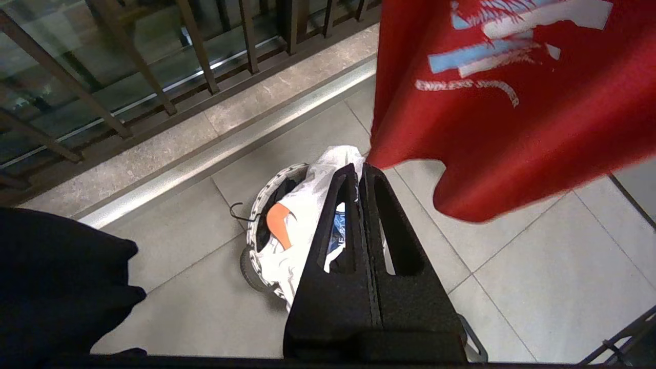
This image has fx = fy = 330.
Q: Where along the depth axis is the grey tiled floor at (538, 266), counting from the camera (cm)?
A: It's roughly 122.0cm from the lens.
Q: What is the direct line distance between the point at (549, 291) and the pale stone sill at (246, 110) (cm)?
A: Close to 121.7cm.
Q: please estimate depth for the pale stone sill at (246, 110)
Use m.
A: Looks like 0.978m.
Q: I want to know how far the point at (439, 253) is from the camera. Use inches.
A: Roughly 46.8in.
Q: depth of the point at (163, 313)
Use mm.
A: Around 984mm.
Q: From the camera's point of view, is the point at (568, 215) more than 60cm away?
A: yes
